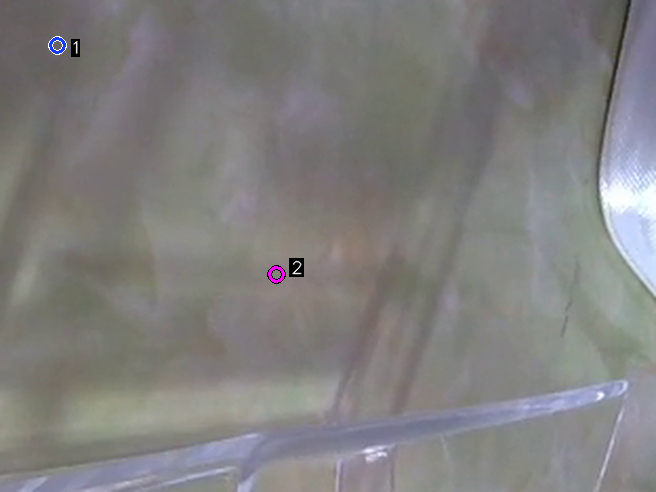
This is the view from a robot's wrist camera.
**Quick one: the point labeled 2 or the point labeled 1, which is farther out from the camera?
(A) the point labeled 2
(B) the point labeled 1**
(A)

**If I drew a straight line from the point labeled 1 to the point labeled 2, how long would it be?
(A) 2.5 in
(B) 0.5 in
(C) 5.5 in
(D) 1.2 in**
(A)

